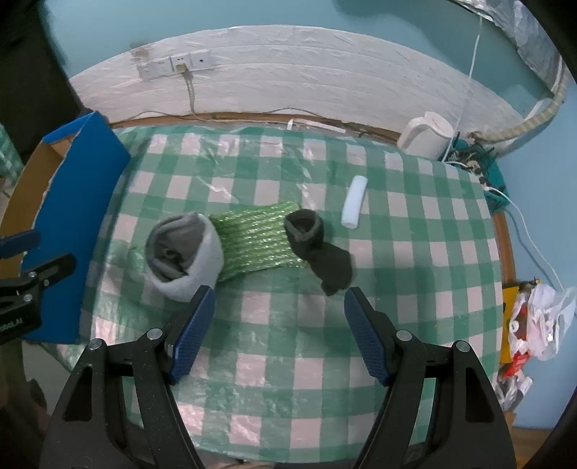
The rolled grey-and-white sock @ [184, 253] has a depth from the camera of 184 millimetres.
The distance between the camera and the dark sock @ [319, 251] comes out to 218 millimetres.
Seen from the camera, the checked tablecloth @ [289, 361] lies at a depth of 203 millimetres.
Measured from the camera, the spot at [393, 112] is 669 millimetres away.
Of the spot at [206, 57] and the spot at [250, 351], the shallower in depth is the spot at [250, 351].
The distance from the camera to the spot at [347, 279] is 215 millimetres.
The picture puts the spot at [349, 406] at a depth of 174 millimetres.
